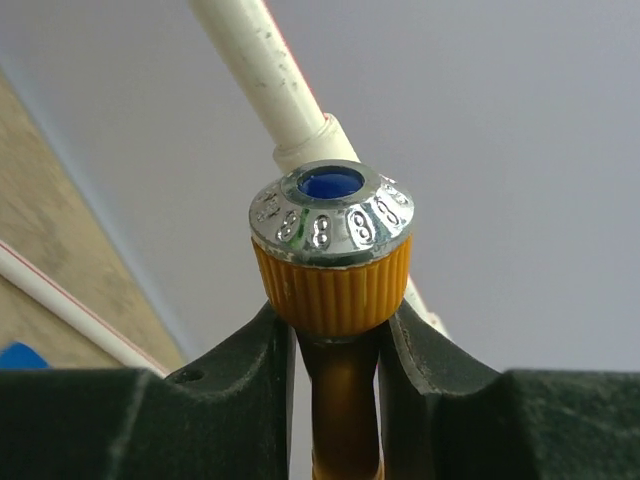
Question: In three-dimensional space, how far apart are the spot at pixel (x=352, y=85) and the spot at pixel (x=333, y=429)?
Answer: around 0.496 meters

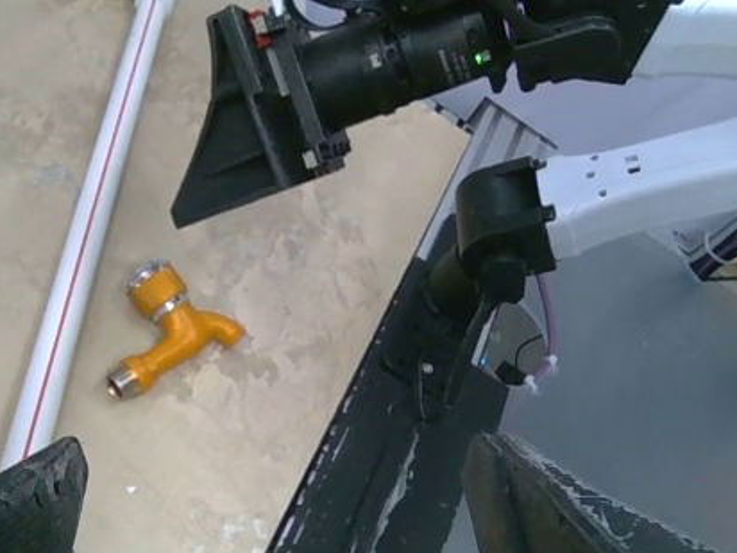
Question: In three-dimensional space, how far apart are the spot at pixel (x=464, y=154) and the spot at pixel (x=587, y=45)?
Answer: around 0.415 meters

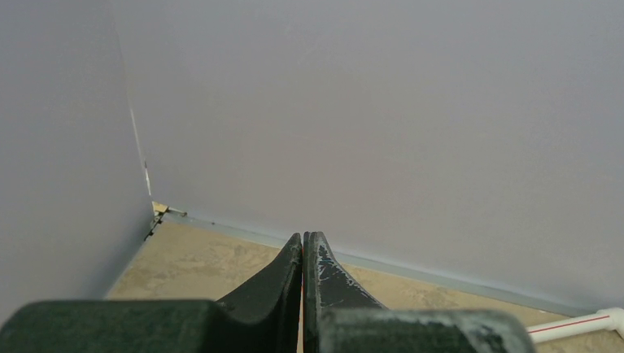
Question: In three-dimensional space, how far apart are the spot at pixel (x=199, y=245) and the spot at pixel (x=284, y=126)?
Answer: around 0.260 meters

